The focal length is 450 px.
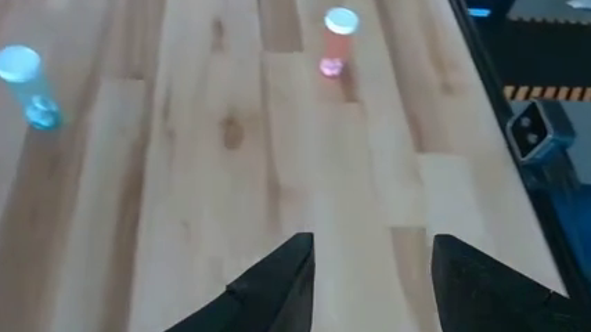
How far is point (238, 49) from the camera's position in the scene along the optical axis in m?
0.44

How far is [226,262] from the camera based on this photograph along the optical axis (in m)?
0.32

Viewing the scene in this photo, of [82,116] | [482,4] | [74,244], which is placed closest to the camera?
[74,244]

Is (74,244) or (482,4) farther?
(482,4)

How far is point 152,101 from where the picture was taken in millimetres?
390

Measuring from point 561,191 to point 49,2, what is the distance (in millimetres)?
496

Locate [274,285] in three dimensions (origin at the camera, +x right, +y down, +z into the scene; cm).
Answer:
(-0.3, 2.0, 7.6)

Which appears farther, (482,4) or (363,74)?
(482,4)

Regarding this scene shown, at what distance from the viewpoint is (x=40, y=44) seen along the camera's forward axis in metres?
0.41

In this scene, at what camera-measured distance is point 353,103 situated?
41.5 centimetres

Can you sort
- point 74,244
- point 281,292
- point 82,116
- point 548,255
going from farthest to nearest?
point 82,116 → point 548,255 → point 74,244 → point 281,292

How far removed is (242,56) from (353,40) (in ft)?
0.38

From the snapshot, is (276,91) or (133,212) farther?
(276,91)

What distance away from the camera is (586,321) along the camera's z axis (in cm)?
6.1

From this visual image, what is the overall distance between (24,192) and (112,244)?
75 millimetres

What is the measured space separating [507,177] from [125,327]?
0.32 m

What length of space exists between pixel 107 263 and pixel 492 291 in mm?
289

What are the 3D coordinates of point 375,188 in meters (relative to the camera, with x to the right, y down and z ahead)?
(0.067, 0.019, 0.364)

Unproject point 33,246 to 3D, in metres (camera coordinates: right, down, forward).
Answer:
(-0.172, 0.054, 0.311)

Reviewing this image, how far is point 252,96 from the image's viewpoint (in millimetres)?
405

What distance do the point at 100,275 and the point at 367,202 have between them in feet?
0.65

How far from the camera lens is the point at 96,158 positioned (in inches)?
13.94

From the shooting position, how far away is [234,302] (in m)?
0.07
